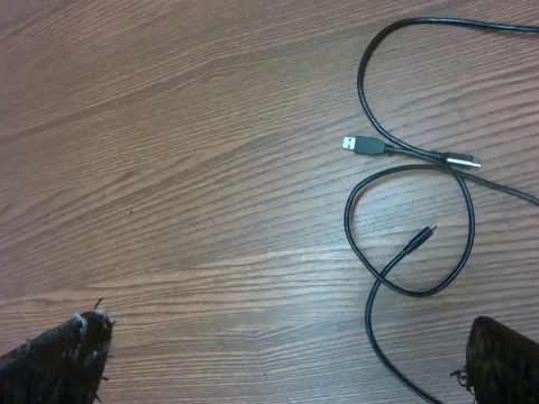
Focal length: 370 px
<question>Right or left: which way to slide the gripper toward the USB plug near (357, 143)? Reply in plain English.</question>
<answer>The USB plug near (357, 143) lies to the gripper's right.</answer>
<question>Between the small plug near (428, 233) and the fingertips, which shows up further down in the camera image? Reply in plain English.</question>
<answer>The fingertips are further down in the camera image.</answer>
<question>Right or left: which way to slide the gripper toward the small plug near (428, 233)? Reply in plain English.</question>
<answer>The small plug near (428, 233) lies to the gripper's right.</answer>
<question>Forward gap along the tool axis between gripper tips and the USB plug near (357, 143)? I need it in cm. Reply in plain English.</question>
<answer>The along-axis distance from the fingertips to the USB plug near (357, 143) works out to 26.3 centimeters.</answer>
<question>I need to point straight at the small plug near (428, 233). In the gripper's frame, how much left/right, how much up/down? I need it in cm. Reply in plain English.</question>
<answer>The in-plane displacement from the gripper axis to the small plug near (428, 233) amounts to 12.0 centimeters right and 9.1 centimeters down.</answer>
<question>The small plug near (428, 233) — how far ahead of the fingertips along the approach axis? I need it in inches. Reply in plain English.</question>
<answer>Ignoring sideways offset, the small plug near (428, 233) is ahead of the fingertips along the gripper's axis by 8.4 inches.</answer>
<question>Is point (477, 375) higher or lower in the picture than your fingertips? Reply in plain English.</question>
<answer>Point (477, 375) is lower in the picture.</answer>
